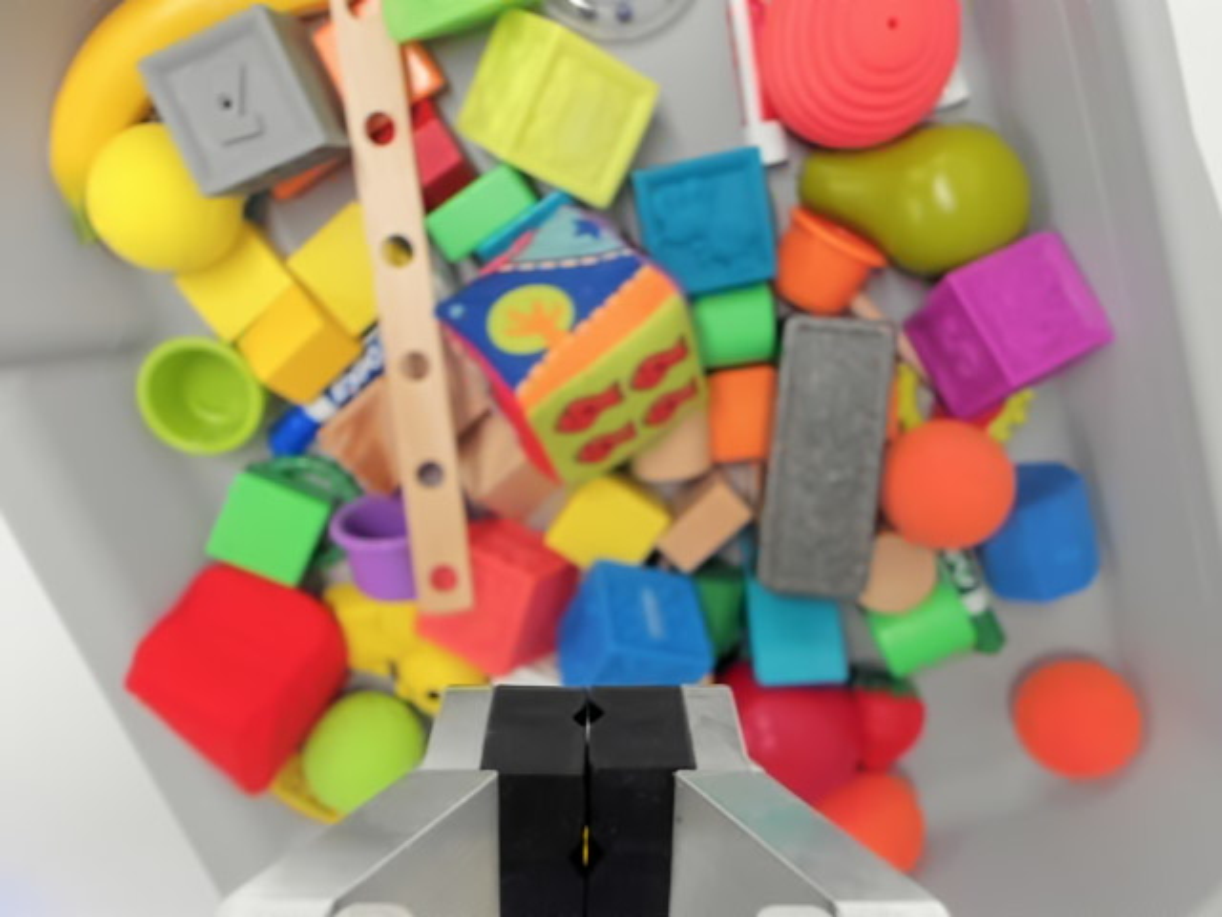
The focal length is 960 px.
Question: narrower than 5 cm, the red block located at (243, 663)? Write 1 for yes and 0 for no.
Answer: 0

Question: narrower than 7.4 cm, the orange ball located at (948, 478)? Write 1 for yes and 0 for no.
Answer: 1

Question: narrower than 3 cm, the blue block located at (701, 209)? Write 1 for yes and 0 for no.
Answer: 0

